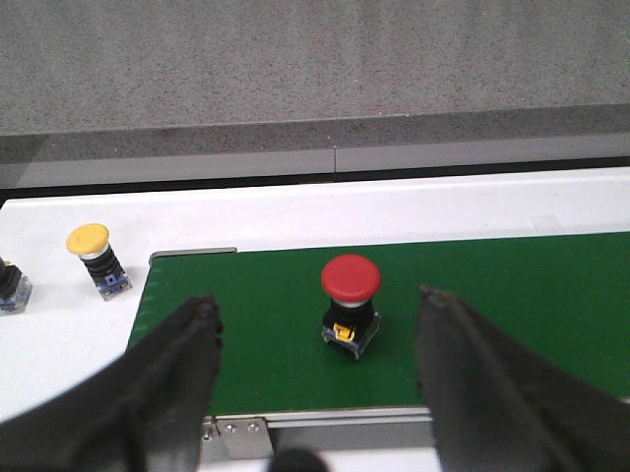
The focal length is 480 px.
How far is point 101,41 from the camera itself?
695 millimetres

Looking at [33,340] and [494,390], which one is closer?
[494,390]

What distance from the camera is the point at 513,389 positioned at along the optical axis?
7.4cm

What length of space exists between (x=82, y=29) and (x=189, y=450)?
0.783m

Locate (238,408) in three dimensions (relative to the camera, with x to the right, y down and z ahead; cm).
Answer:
(-5.3, 13.3, 33.2)

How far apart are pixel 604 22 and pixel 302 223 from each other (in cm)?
49.4

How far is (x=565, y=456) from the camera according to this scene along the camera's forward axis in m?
0.062

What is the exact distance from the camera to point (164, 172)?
590 mm

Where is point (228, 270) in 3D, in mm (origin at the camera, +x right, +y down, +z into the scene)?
(-75, 49, 418)

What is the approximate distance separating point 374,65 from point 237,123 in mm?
195

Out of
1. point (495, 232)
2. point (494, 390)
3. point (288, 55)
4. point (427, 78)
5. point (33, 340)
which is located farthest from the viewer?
point (288, 55)

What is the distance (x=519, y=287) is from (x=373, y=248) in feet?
0.398

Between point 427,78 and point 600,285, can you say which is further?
point 427,78

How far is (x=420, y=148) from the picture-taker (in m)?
0.565

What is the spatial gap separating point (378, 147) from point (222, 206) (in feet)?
0.646

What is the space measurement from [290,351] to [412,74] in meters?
0.378

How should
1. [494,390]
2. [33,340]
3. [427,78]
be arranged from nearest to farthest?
[494,390] → [33,340] → [427,78]

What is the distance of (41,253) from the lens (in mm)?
538

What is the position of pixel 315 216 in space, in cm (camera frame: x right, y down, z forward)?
(0.0, 0.3, 55.5)

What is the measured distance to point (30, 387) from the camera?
42.3 centimetres

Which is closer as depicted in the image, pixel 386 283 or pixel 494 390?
pixel 494 390

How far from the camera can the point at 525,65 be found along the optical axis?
1.913ft

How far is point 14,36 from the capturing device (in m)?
0.720
